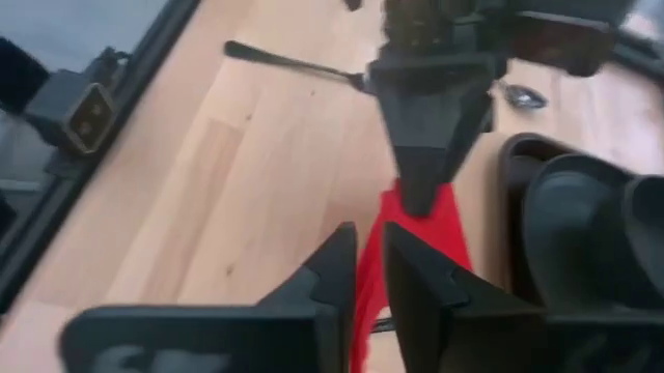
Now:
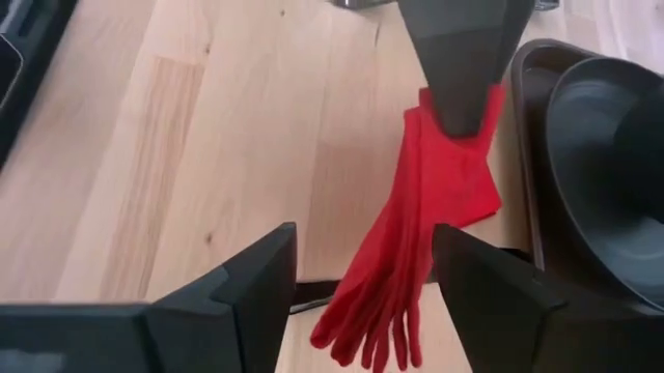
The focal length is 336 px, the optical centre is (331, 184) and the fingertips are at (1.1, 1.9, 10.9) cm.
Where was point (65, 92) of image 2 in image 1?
[138, 140]
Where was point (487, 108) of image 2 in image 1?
[436, 200]
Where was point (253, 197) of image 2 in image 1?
[271, 239]
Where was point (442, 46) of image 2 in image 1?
[409, 154]
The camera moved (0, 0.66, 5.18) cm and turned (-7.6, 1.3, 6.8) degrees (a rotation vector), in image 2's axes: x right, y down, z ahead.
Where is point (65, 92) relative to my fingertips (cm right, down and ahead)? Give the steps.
Match in image 1: (138, 140)
Lens distortion: small
Without the rotation = (138, 140) rotated by (7.6, -1.3, -6.8) degrees = (117, 118)
Parallax in x = 117 − 65 = 52 px
Pixels from centre = 117 − 331 = -214 px
Depth = (focal length × move right − pixels from centre × move ahead) / parallax = (336 × 0 − (-214) × 5.18) / 52 = (0 − (-1108.52)) / 52 = 1108.52 / 52 = 21.3 cm
Right of the camera ≈ -17.0 cm
Down from the camera ≈ -5.9 cm
Offset = (right, down, depth) − fingertips = (-17.0, -5.9, 21.3) − (1.1, 1.9, 10.9) = (-18.1, -7.8, 10.4) cm
Between the fingers? no
